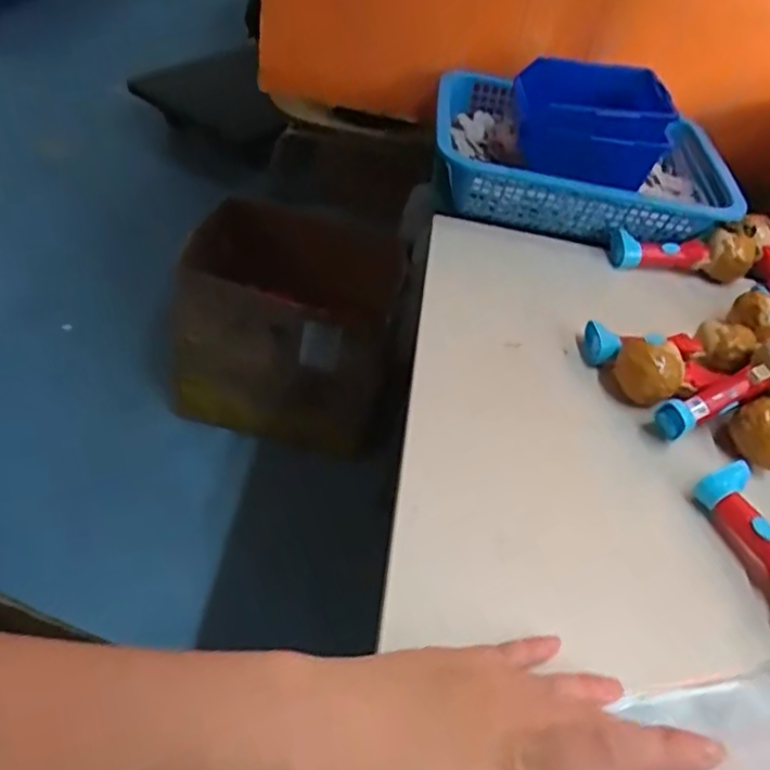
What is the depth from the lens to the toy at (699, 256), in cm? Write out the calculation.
Edges: (608, 256), (769, 256)
Physical span across the view ~ 15.1 cm
Apparent span = 769 - 608 = 161 px
Focal length ~ 670 px
Depth = focal length * physical span / apparent span = 670 * 15.1 / 161 = 62.8 cm
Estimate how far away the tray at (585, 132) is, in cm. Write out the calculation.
Edges: (513, 115), (678, 115)
Physical span across the view ~ 15.9 cm
Apparent span = 678 - 513 = 165 px
Depth = focal length * physical span / apparent span = 670 * 15.9 / 165 = 64.6 cm
